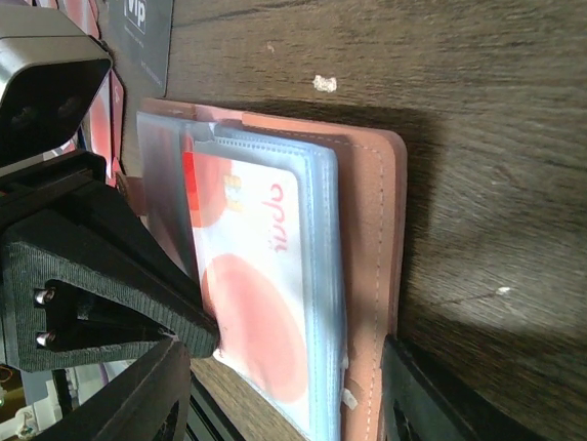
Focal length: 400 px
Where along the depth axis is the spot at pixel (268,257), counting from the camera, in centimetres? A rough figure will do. approximately 11 centimetres
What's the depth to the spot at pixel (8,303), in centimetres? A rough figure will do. approximately 14 centimetres
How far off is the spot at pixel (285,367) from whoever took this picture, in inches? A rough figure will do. approximately 5 inches
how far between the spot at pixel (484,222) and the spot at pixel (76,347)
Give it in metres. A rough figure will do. approximately 0.15 metres
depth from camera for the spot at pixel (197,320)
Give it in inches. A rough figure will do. approximately 6 inches
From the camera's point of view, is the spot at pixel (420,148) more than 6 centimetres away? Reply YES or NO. YES
